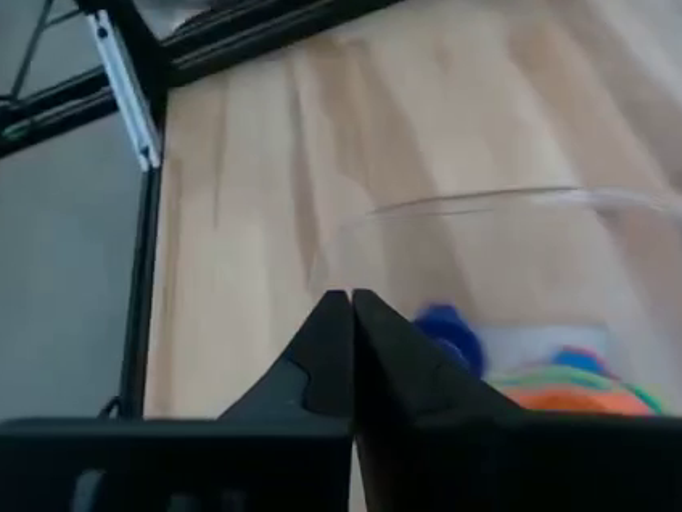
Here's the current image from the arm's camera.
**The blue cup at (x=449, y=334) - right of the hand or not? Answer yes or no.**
yes

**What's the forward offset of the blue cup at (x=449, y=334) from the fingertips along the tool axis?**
It's 156mm.

